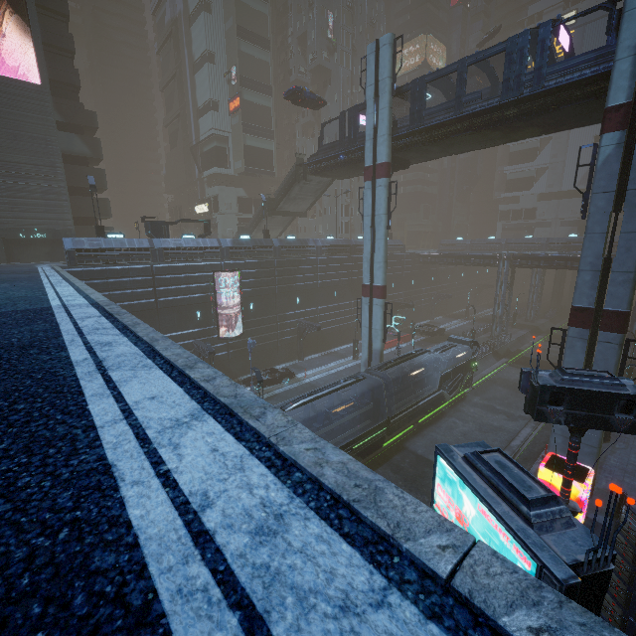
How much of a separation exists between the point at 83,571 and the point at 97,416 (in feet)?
4.68

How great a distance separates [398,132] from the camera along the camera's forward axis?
23.2 meters

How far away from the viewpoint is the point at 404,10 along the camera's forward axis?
7031cm

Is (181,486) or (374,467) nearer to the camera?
(181,486)

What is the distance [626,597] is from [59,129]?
5165cm

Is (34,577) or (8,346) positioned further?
(8,346)

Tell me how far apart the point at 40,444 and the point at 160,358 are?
1.73m

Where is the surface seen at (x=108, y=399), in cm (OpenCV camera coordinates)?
(-180, 71, 274)

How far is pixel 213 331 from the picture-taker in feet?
99.9

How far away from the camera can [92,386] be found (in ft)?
9.90

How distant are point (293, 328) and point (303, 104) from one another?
23003mm

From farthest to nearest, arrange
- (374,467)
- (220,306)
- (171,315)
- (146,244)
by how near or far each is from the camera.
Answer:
1. (220,306)
2. (171,315)
3. (146,244)
4. (374,467)

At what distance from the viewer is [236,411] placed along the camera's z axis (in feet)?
8.12

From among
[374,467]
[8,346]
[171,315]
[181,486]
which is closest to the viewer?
[181,486]

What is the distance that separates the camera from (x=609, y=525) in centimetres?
405

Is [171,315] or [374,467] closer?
[374,467]

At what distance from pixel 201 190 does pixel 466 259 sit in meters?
43.2

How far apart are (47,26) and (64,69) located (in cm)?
333

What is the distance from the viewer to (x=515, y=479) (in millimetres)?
5250

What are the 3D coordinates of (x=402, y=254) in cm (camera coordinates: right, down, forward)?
(1305, -969, 4884)

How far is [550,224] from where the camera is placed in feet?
231

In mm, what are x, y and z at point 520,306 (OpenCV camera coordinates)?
(43363, -2450, 68188)

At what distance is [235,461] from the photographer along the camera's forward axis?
1.96 metres
